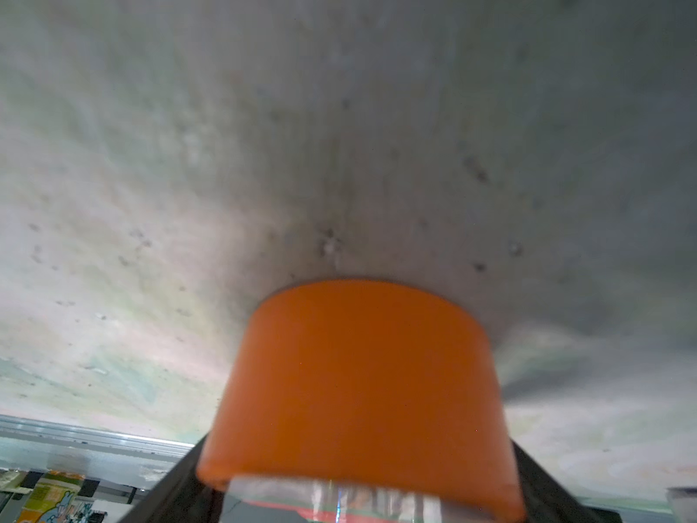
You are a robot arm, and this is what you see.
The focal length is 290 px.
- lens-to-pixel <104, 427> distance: 19.6 centimeters.
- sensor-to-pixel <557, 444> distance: 12.5 centimeters.
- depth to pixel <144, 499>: 6.5 centimeters.
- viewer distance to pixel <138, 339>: 8.9 centimeters.
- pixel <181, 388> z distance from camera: 11.9 centimeters.
